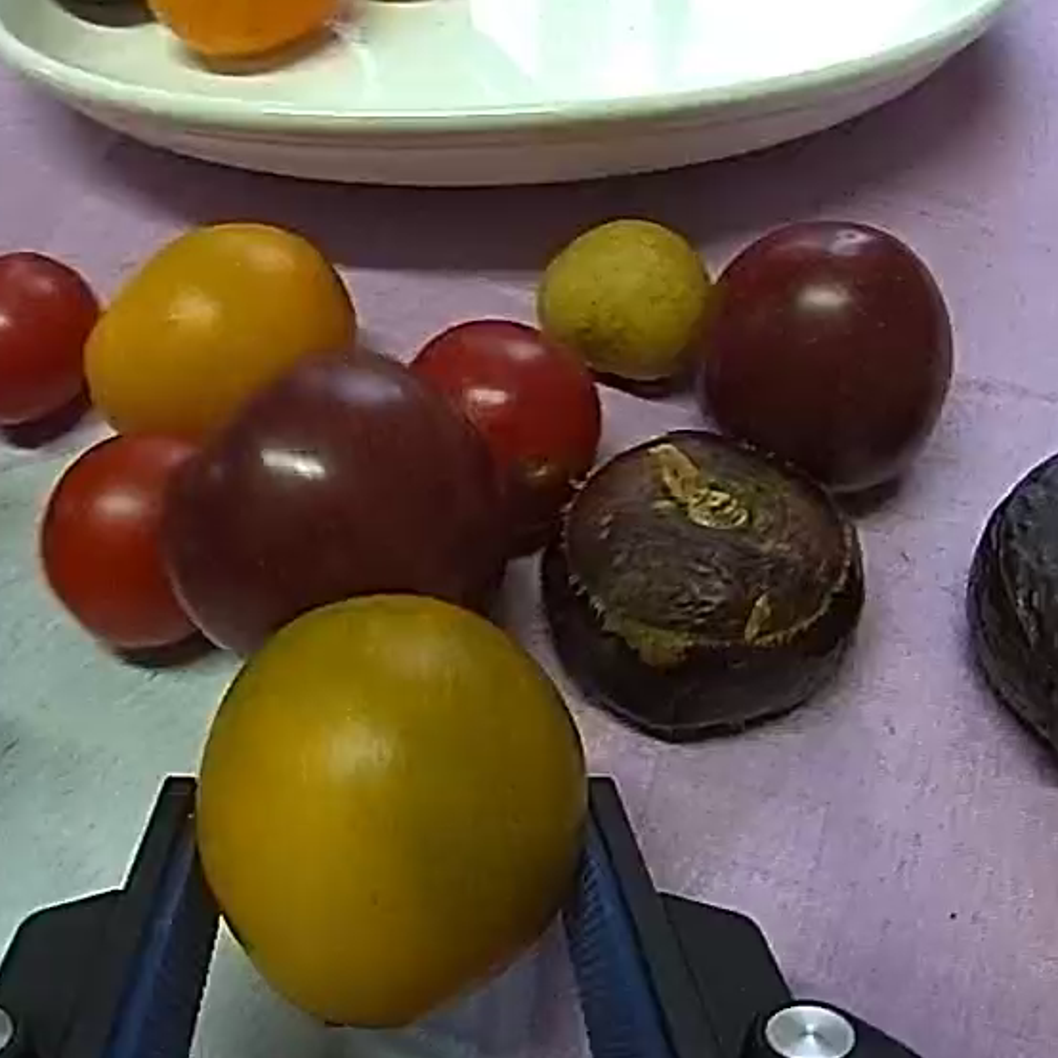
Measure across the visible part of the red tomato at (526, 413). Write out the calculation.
Actual span ≈ 2.8 cm
Edge pixels: (472, 321), (572, 491)
Span in the image = √((572 − 472)² + (491 − 321)²) = 197 px
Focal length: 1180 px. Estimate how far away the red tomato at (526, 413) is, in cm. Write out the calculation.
Distance from the camera = focal length × actual span / span in the image = 1180 × 2.8 / 197 = 16.8 cm
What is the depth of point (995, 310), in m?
0.187
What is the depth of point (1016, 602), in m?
0.134
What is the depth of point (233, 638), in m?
0.133
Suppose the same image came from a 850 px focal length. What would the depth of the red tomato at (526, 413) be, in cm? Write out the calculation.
Distance from the camera = focal length × actual span / span in the image = 850 × 2.8 / 197 = 12.1 cm
